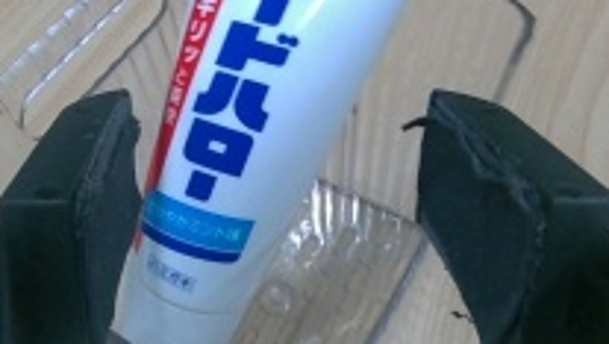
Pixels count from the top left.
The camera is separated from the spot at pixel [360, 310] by 220 mm.
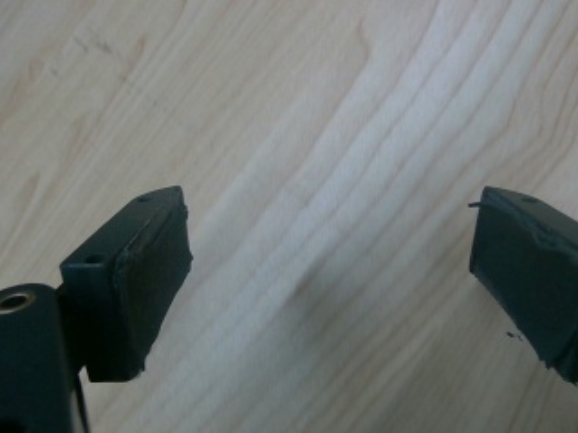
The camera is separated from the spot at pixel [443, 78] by 129 mm.
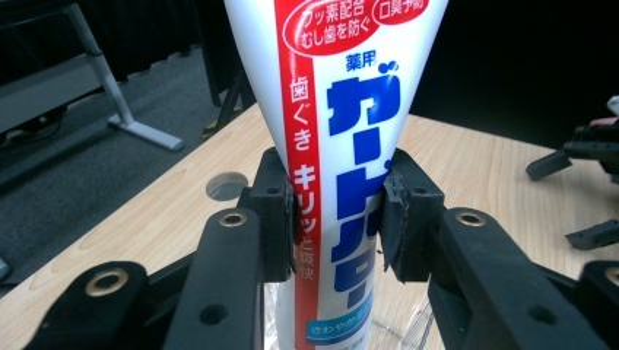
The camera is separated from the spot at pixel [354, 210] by 91 mm.
